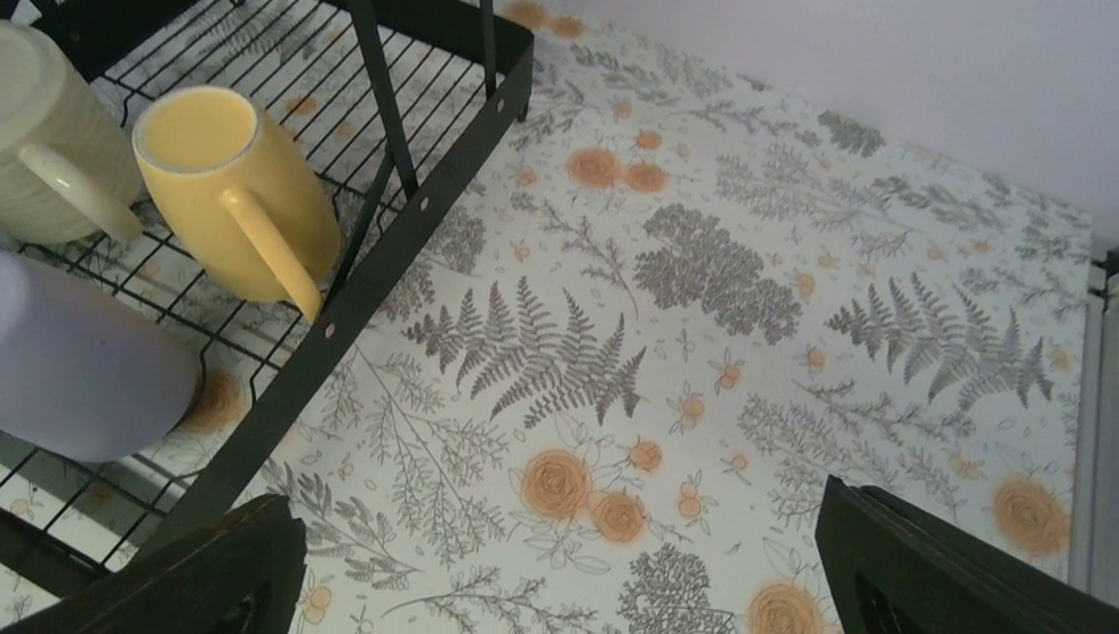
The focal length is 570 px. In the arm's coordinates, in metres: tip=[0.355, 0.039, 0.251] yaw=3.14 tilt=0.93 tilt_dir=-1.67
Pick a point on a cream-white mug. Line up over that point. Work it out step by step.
Cream-white mug: at (71, 181)
Spot straight below the gripper: (524, 589)
Error right in the image ≈ -0.243 m
Error up in the image ≈ 0.183 m
Image right, in the arm's axes = (cos(yaw), sin(yaw)) = (cos(3.14), sin(3.14)) = (-1.000, 0.002)
Image up, in the arm's axes = (-sin(yaw), cos(yaw)) = (-0.002, -1.000)
Move = error right · image right + error up · image up = -0.243 · (-1.000, 0.002) + 0.183 · (-0.002, -1.000) = (0.243, -0.183) m
Goal = tip + move = (0.355, 0.039) + (0.243, -0.183) = (0.598, -0.144) m
Length of the move = √(0.243² + (-0.183)²) = 0.304 m
Lined up before moving (within 0.02 m)? 0.304 ≥ 0.02, so no
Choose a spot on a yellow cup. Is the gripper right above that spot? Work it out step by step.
Yellow cup: at (235, 190)
Spot straight below the gripper: (524, 589)
Error right in the image ≈ -0.145 m
Error up in the image ≈ 0.161 m
Image right, in the arm's axes = (cos(yaw), sin(yaw)) = (cos(3.14), sin(3.14)) = (-1.000, 0.002)
Image up, in the arm's axes = (-sin(yaw), cos(yaw)) = (-0.002, -1.000)
Move = error right · image right + error up · image up = -0.145 · (-1.000, 0.002) + 0.161 · (-0.002, -1.000) = (0.145, -0.161) m
Goal = tip + move = (0.355, 0.039) + (0.145, -0.161) = (0.500, -0.122) m
Length of the move = √(0.145² + (-0.161)²) = 0.217 m
Lined up (within 0.02 m)? 0.217 ≥ 0.02, so no
